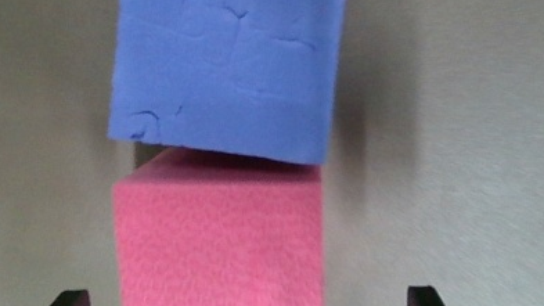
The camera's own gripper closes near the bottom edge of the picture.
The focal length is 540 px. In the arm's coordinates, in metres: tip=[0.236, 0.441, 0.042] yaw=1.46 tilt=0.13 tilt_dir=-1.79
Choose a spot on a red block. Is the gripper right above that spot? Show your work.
Red block: at (220, 270)
Where the gripper would land: (250, 294)
Offset right in the picture ≈ -0.005 m
Offset up in the picture ≈ 0.015 m
Picture right, in the arm's axes = (cos(yaw), sin(yaw)) = (cos(1.46), sin(1.46)) = (0.111, 0.994)
Picture up, in the arm's axes = (-sin(yaw), cos(yaw)) = (-0.994, 0.111)
Move = offset right · picture right + offset up · picture up = -0.005 · (0.111, 0.994) + 0.015 · (-0.994, 0.111) = (-0.015, -0.003) m
Goal = tip + move = (0.236, 0.441) + (-0.015, -0.003) = (0.221, 0.438) m
Distance to move = √((-0.015)² + (-0.003)²) = 0.015 m
Lined up (within 0.02 m)? 0.015 < 0.02, so yes
